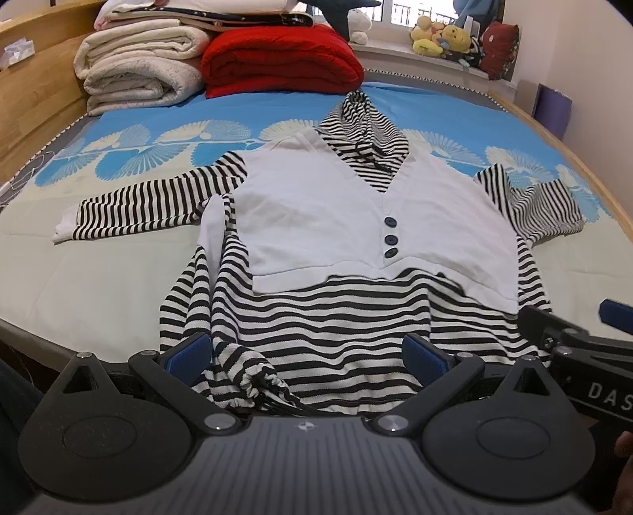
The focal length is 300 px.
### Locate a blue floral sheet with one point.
<455, 111>

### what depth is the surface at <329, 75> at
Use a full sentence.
From the lens, the surface at <329, 75> is about 883mm away.

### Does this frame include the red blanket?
Yep

